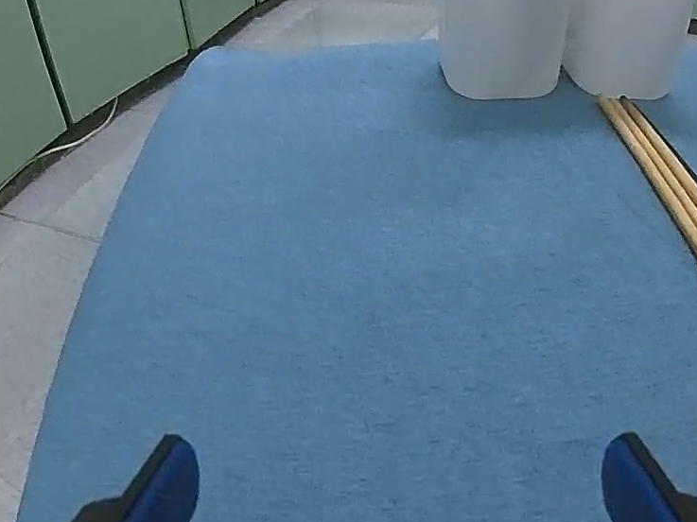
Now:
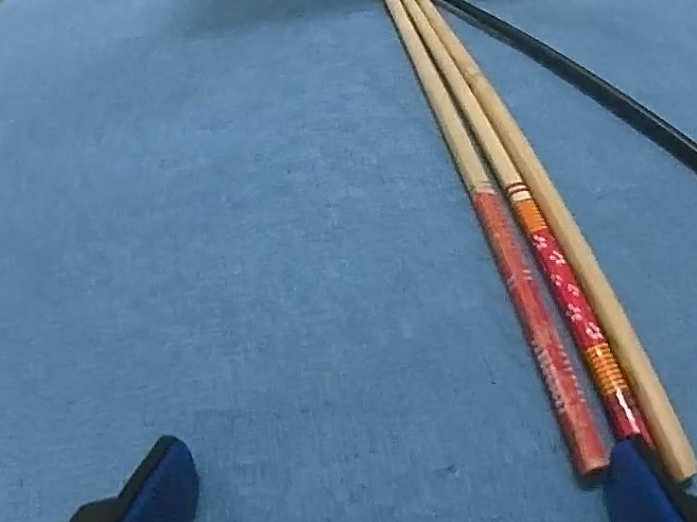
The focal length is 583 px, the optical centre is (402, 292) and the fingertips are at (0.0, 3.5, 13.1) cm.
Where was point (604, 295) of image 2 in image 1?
out of view
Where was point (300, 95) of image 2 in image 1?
[571, 207]
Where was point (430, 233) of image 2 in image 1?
[690, 322]
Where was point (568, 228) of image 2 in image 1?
out of view
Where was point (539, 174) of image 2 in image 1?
out of view
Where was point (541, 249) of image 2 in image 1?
out of view
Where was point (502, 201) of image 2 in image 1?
out of view
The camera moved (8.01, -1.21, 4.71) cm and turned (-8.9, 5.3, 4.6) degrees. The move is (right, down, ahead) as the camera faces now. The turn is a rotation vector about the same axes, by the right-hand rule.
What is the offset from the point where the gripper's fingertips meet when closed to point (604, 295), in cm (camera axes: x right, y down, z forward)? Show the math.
Same point in image 1: out of view, so can't triangulate
Depth by eye ≈ 13.3 cm
Right of the camera ≈ 4.8 cm
Down from the camera ≈ 0.1 cm
From the fingertips = (right, down, depth) − fingertips = (4.8, 0.1, 13.3) − (0.0, 3.5, 13.1) = (4.8, -3.4, 0.2) cm
If I closed now, would that point be between the fingertips? no
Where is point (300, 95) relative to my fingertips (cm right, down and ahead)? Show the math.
Same point in image 1: (571, 207)
Lens distortion: small
Corrected for the turn = (571, 207) rotated by (8.9, -5.3, -4.6) degrees = (508, 103)
Disparity in x = 508 − 300 = 208 px
Pixels from centre = 508 − 402 = 106 px
Depth = (focal length × move right − pixels from centre × move ahead) ÷ disparity = (583 × 8.01 − 106 × 4.71) ÷ 208 = (4669.83 − 499.26) ÷ 208 = 4170.57 ÷ 208 = 20.1 cm
Right of the camera ≈ -3.7 cm
Down from the camera ≈ -7.2 cm
From the fingertips = (right, down, depth) − fingertips = (-3.7, -7.2, 20.1) − (0.0, 3.5, 13.1) = (-3.7, -10.7, 7.0) cm
If I closed now, would that point be between the fingertips? no
